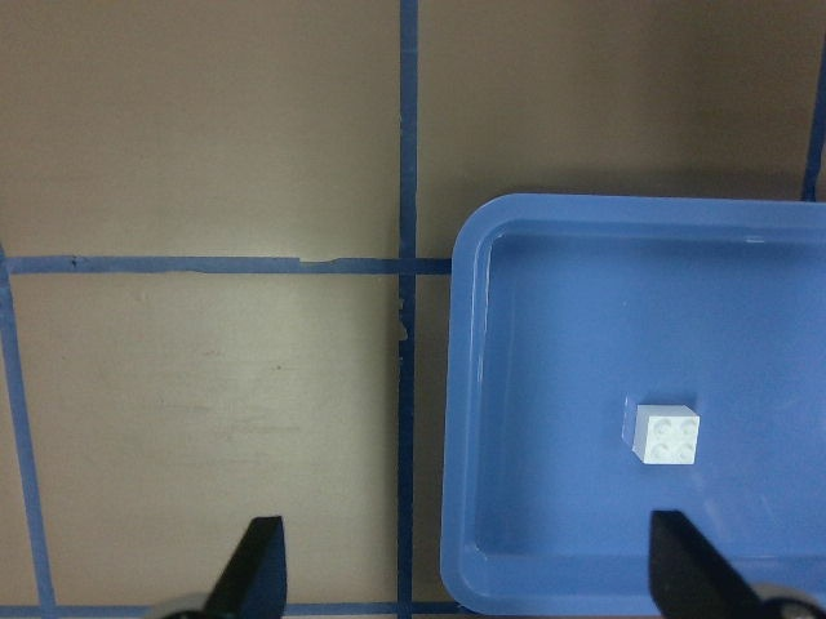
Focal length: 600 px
Only counting the approach direction, the tray brick near (665, 431) is forward of the fingertip plane by 20.3 cm.
I need to move sideways to line up with the tray brick near (665, 431), and the move is 13.8 cm right.
